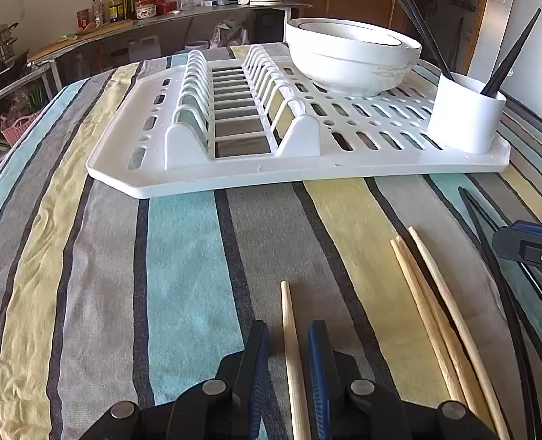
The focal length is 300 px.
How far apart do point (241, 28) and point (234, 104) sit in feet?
4.627

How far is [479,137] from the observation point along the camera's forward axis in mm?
218

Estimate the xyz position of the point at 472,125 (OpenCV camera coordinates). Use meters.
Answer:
(0.175, -0.089, 0.213)

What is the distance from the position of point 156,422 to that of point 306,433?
0.063 metres

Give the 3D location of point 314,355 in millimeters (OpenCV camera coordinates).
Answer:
(14, 45, 93)

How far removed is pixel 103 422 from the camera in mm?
55

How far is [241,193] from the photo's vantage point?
19.3 cm

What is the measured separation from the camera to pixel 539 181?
0.775 feet

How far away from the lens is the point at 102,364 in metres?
0.112

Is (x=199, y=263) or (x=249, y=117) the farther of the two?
(x=249, y=117)

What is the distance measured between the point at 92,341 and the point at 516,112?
46.08 inches

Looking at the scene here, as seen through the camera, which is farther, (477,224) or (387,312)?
(477,224)

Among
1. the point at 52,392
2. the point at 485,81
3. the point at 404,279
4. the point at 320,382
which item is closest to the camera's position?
the point at 320,382

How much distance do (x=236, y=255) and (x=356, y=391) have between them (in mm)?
102

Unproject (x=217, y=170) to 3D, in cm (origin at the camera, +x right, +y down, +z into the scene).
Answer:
(-3.4, -3.2, 18.8)

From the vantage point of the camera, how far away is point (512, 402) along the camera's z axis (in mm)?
92

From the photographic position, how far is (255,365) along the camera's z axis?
8.7 centimetres

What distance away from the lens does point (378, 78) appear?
0.269 meters

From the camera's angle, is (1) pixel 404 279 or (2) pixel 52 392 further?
(1) pixel 404 279

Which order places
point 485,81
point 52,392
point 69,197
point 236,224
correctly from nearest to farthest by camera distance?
point 52,392 → point 236,224 → point 69,197 → point 485,81

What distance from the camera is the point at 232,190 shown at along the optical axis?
0.643ft

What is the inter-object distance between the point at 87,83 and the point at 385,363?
0.568 meters

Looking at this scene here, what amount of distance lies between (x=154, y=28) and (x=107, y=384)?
1597mm
